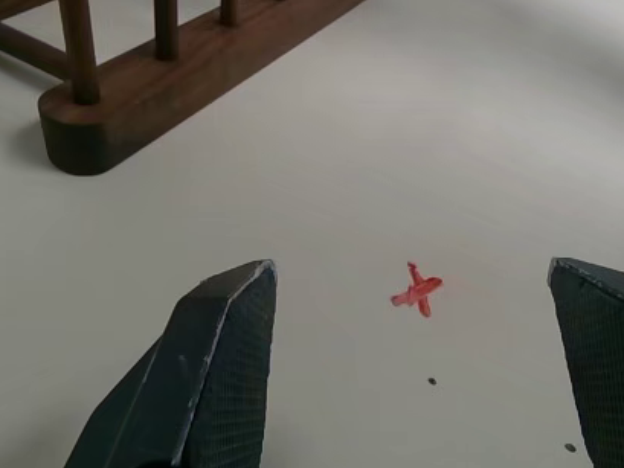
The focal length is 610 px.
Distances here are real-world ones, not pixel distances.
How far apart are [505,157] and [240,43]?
11.4 centimetres

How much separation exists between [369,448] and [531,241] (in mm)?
101

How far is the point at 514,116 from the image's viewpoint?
263 millimetres

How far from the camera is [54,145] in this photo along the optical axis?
191 millimetres

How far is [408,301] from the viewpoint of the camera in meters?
0.18

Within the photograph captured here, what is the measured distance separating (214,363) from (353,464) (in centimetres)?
8.0

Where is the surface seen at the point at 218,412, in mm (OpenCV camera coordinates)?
(-11, 21, 71)

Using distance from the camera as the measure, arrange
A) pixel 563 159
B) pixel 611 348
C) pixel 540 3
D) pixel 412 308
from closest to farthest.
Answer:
1. pixel 611 348
2. pixel 412 308
3. pixel 563 159
4. pixel 540 3

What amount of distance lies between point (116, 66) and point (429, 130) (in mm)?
121

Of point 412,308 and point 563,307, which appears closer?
point 563,307

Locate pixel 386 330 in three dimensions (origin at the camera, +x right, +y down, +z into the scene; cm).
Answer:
(2.1, 2.7, 17.0)

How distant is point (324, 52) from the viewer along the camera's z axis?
0.28 m

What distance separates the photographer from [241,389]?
80 millimetres

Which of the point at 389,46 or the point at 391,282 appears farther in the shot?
the point at 389,46

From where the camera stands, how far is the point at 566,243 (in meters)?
0.21

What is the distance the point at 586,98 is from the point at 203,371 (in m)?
0.28

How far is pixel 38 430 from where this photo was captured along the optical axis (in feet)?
0.44

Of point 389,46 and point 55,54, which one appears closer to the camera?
point 55,54

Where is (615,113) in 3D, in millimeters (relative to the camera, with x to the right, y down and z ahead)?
(147, -59, 281)

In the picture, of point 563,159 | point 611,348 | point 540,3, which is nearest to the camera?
point 611,348

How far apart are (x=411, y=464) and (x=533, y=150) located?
155 mm

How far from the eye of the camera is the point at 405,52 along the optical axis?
28.9 cm

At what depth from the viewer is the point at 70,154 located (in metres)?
0.19
